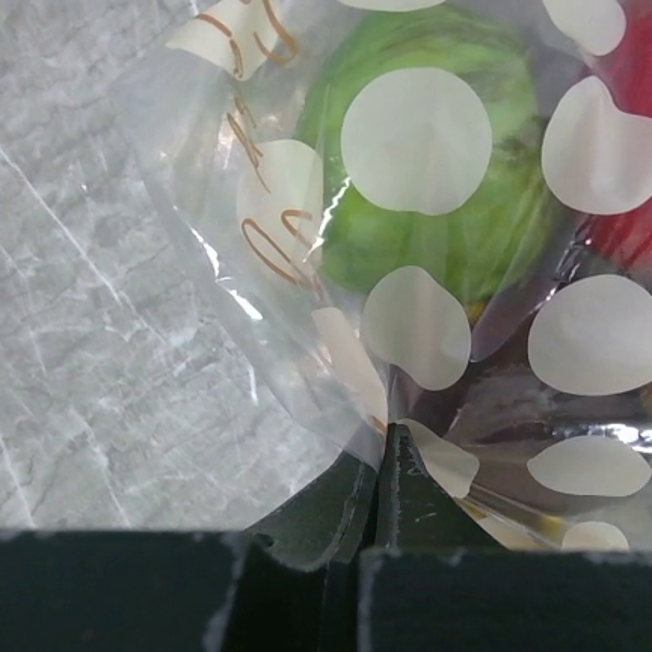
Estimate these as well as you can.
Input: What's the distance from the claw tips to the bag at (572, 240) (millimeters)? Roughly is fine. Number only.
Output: 64
